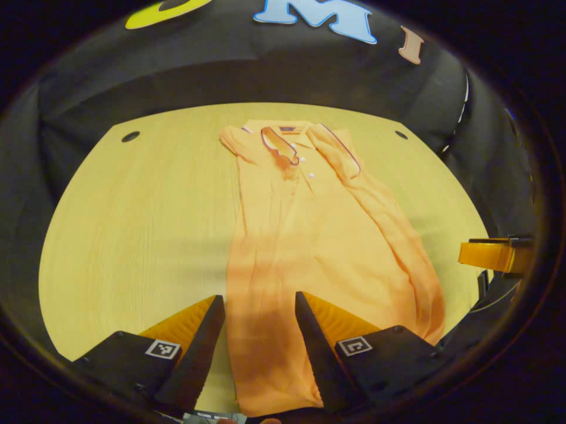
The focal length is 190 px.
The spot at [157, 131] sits 380 millimeters from the camera.
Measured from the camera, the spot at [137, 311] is 137 millimeters away.
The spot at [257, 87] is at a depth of 480 millimeters.
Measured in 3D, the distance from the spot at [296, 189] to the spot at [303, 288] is 164 millimeters.
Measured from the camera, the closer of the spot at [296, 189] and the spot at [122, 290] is the spot at [122, 290].
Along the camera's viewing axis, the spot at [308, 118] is 497 millimeters out.
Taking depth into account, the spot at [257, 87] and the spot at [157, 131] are 348 millimeters apart.
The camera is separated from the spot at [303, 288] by 190 millimeters.
